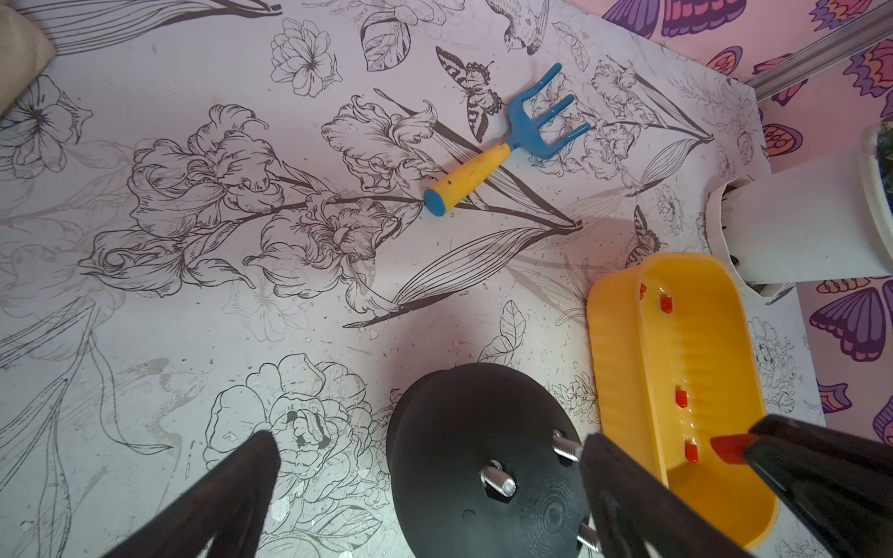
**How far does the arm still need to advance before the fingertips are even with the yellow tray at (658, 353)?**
0.221 metres

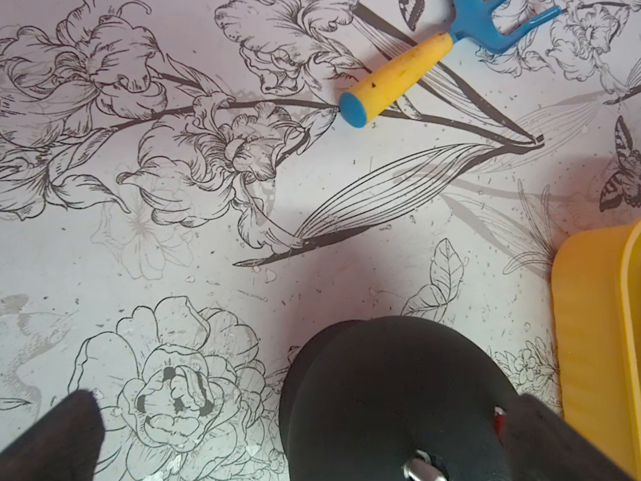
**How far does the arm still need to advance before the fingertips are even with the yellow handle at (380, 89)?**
0.210 metres

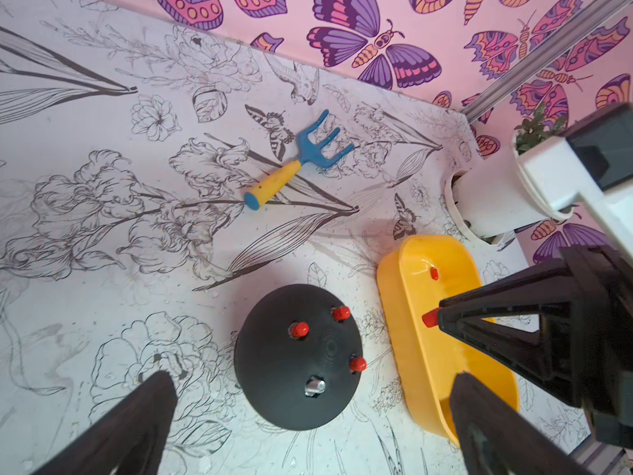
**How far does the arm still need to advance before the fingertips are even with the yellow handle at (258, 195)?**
0.273 metres

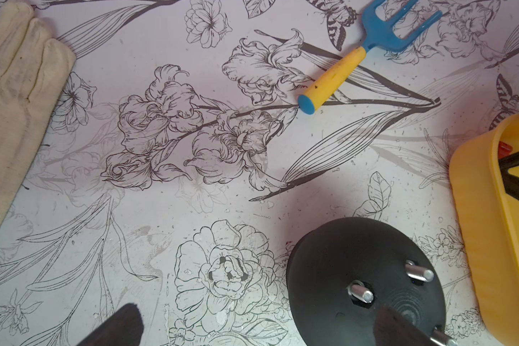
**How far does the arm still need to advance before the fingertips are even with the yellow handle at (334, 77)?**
0.233 metres

